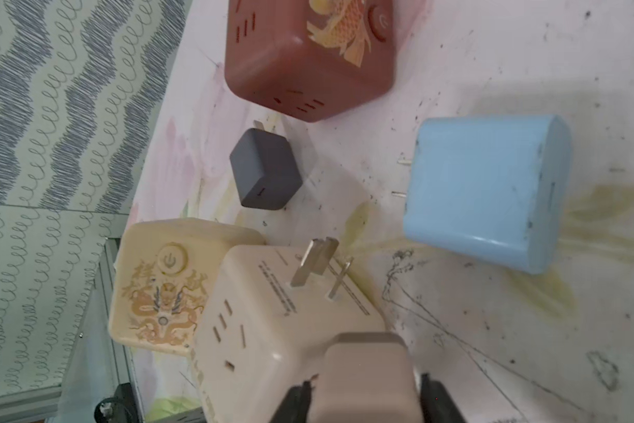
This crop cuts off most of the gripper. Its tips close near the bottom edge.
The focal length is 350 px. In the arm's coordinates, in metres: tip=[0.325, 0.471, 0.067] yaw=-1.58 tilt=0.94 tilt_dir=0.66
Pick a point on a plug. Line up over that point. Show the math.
Plug: pixel (366, 411)
Going straight down, the gripper lands at: (447, 372)
Gap right in the image ≈ 0.011 m, after correcting for the viewing angle (in raw pixels, the point is left of the landing spot)
Gap up in the image ≈ 0.003 m
Image right, in the arm's axes = (cos(yaw), sin(yaw)) = (cos(-1.58), sin(-1.58)) = (-0.009, -1.000)
Image up, in the arm's axes = (-sin(yaw), cos(yaw)) = (1.000, -0.009)
Move = gap right * image right + gap up * image up = 0.011 * (-0.009, -1.000) + 0.003 * (1.000, -0.009) = (0.003, -0.011) m
New position = tip + move = (0.325, 0.471) + (0.003, -0.011) = (0.328, 0.460) m
Distance to move = sqrt(0.003^2 + (-0.011)^2) = 0.011 m
Lined up before moving (within 0.02 m)? 0.011 < 0.02, so yes
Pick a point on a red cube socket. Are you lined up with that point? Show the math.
Red cube socket: pixel (309, 17)
Going straight down, the gripper lands at: (447, 372)
Gap right in the image ≈ -0.018 m
Gap up in the image ≈ 0.118 m
Image right, in the arm's axes = (cos(yaw), sin(yaw)) = (cos(-1.58), sin(-1.58)) = (-0.009, -1.000)
Image up, in the arm's axes = (-sin(yaw), cos(yaw)) = (1.000, -0.009)
Move = gap right * image right + gap up * image up = -0.018 * (-0.009, -1.000) + 0.118 * (1.000, -0.009) = (0.118, 0.017) m
New position = tip + move = (0.325, 0.471) + (0.118, 0.017) = (0.443, 0.488) m
Distance to move = sqrt(0.118^2 + 0.017^2) = 0.119 m
Lined up (within 0.02 m)? 0.119 >= 0.02, so no
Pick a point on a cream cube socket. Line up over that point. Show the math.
Cream cube socket: pixel (266, 331)
Going straight down, the gripper lands at: (447, 372)
Gap right in the image ≈ -0.036 m
Gap up in the image ≈ 0.016 m
Image right, in the arm's axes = (cos(yaw), sin(yaw)) = (cos(-1.58), sin(-1.58)) = (-0.009, -1.000)
Image up, in the arm's axes = (-sin(yaw), cos(yaw)) = (1.000, -0.009)
Move = gap right * image right + gap up * image up = -0.036 * (-0.009, -1.000) + 0.016 * (1.000, -0.009) = (0.016, 0.036) m
New position = tip + move = (0.325, 0.471) + (0.016, 0.036) = (0.341, 0.507) m
Distance to move = sqrt(0.016^2 + 0.036^2) = 0.039 m
Lined up before moving (within 0.02 m)? 0.039 >= 0.02, so no
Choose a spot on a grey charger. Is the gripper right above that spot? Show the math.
Grey charger: pixel (264, 174)
Going straight down, the gripper lands at: (447, 372)
Gap right in the image ≈ -0.089 m
Gap up in the image ≈ 0.084 m
Image right, in the arm's axes = (cos(yaw), sin(yaw)) = (cos(-1.58), sin(-1.58)) = (-0.009, -1.000)
Image up, in the arm's axes = (-sin(yaw), cos(yaw)) = (1.000, -0.009)
Move = gap right * image right + gap up * image up = -0.089 * (-0.009, -1.000) + 0.084 * (1.000, -0.009) = (0.085, 0.088) m
New position = tip + move = (0.325, 0.471) + (0.085, 0.088) = (0.410, 0.559) m
Distance to move = sqrt(0.085^2 + 0.088^2) = 0.122 m
Lined up (within 0.02 m)? 0.122 >= 0.02, so no
